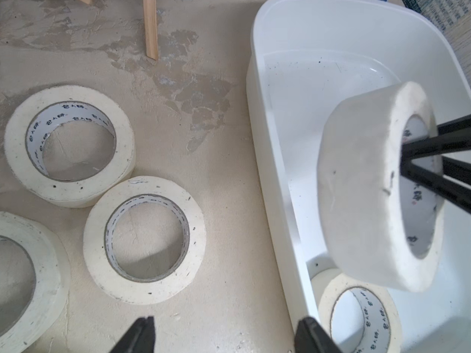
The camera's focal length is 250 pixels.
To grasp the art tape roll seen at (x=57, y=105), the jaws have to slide left.
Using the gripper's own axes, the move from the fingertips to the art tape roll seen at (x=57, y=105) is 0.171 m left, 0.041 m up and 0.198 m forward.
